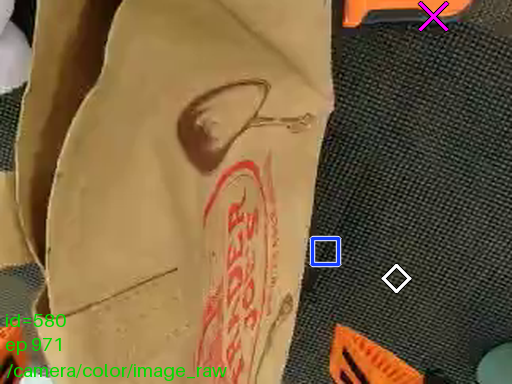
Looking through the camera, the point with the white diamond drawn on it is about forty-two centimetres away.
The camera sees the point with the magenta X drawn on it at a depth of thirty-eight centimetres.
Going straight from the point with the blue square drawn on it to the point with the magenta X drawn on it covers twenty-two centimetres.
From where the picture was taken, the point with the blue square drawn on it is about forty-one centimetres away.
